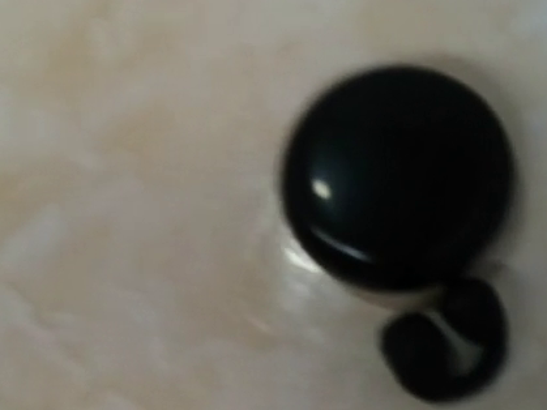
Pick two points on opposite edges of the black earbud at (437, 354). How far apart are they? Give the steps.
Real size ≈ 2.6 cm
Endpoints: (399, 379), (505, 312)
Size in the image = sqrt((505 - 399)^2 + (379 - 312)^2) = 125 px
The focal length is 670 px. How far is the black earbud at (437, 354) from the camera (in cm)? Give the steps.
Depth = focal length * real size / size in the image = 670 * 2.6 / 125 = 13.9 cm
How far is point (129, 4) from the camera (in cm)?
18.4
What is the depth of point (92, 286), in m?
0.173
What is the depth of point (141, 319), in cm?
16.6
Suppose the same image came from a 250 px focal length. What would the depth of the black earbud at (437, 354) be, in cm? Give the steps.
Depth = focal length * real size / size in the image = 250 * 2.6 / 125 = 5.2 cm
